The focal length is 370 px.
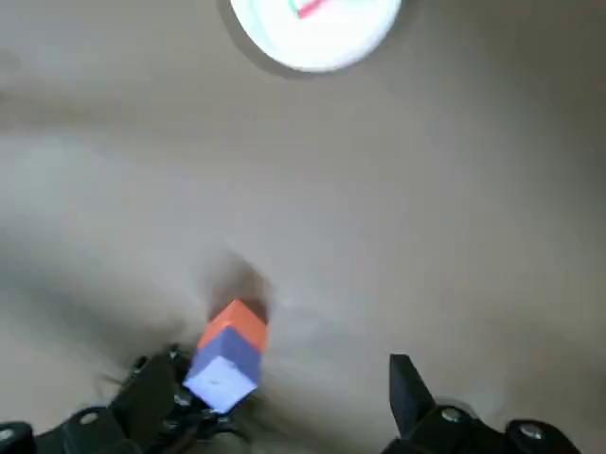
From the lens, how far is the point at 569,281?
0.51 meters

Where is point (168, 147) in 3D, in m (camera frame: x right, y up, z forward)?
(-0.166, 0.100, 0.446)

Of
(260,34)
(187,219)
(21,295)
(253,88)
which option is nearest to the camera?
(260,34)

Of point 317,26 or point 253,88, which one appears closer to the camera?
point 317,26

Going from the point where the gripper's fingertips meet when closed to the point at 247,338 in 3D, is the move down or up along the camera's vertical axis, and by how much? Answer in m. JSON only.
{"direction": "down", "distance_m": 0.084}

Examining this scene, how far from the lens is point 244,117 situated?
0.44 meters

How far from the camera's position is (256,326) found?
0.50 meters

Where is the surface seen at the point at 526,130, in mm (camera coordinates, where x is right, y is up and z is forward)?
(271, 120, 443)

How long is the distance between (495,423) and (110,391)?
0.61 metres

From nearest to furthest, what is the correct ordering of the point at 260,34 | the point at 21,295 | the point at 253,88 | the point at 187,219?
the point at 260,34
the point at 253,88
the point at 187,219
the point at 21,295

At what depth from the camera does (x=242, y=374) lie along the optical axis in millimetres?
410

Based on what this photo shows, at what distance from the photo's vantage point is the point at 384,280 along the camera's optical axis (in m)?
0.50

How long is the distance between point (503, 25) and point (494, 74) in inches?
2.01

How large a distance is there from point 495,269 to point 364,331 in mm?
202

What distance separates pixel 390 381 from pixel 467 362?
48.7cm

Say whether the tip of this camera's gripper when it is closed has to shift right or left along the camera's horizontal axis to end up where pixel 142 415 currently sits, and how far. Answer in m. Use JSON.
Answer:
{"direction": "left", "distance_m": 0.041}

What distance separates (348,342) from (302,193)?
23.3 cm

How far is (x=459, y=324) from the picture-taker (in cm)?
52.8

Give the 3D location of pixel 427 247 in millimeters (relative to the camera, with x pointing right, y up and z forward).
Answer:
(165, -25, 490)

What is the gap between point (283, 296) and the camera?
0.51 meters

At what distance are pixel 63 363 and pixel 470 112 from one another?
0.66 metres

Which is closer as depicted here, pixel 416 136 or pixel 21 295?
pixel 416 136

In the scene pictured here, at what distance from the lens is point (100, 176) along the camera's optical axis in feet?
1.50

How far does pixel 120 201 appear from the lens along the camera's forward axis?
46.6 cm

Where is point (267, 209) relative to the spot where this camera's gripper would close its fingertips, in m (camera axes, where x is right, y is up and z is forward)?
(-0.039, 0.079, 0.316)

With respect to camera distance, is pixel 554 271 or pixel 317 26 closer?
pixel 317 26

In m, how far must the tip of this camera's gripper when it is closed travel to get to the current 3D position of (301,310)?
0.37
